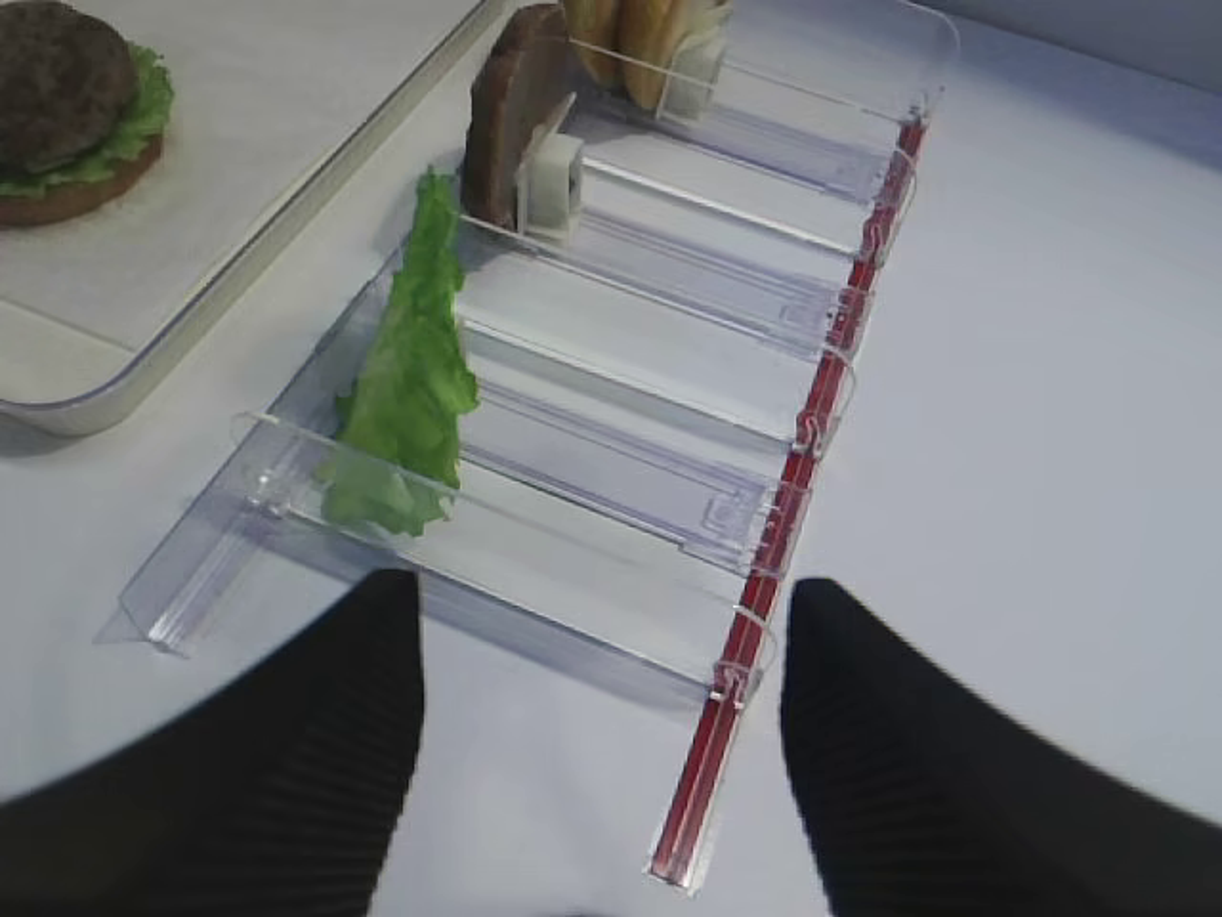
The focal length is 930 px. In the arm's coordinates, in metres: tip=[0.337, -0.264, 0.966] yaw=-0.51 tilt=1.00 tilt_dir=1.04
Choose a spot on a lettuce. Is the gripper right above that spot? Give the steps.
Lettuce: pixel (409, 400)
Going straight down, the gripper lands at: (586, 874)
Gap right in the picture: about -0.056 m
Gap up in the picture: about 0.116 m
Picture right, in the arm's axes = (cos(yaw), sin(yaw)) = (cos(-0.51), sin(-0.51)) = (0.873, -0.488)
Picture up, in the arm's axes = (-sin(yaw), cos(yaw)) = (0.488, 0.873)
Move = gap right * picture right + gap up * picture up = -0.056 * (0.873, -0.488) + 0.116 * (0.488, 0.873) = (0.008, 0.129) m
New position = tip + move = (0.337, -0.264) + (0.008, 0.129) = (0.345, -0.135) m
Length of the move = sqrt(0.008^2 + 0.129^2) = 0.129 m
Lined up (within 0.02 m)? 0.129 >= 0.02, so no
